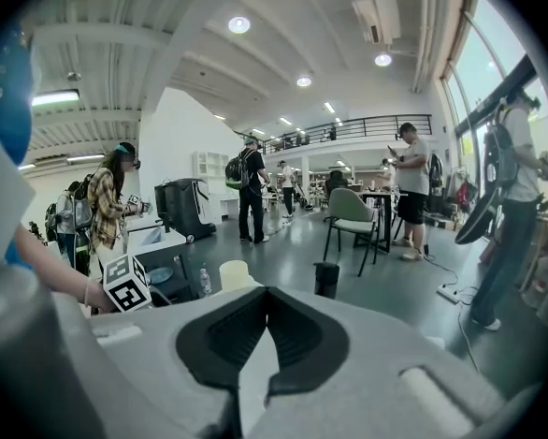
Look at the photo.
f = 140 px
- What's the depth to the spot at (209,105)? (Unit: cm) A rough figure will do. Number only.
= 512
- i need the depth for the spot at (277,225)
(Unit: cm) A rough figure will do. Number only.
= 321
- Tell me the distance from the camera to the spot at (182,119). (Unit: cm) A rough figure will do. Number only.
= 262
- Next: the spot at (209,178) or the spot at (196,182), which is closer to the camera?
= spot at (196,182)
- Check whether the spot at (200,115) lies at a greater depth than the spot at (166,228).
= Yes
- Estimate the true distance between the spot at (200,115) and the spot at (209,105). (Unit: cm) A rough figure will do. Number only.
= 347
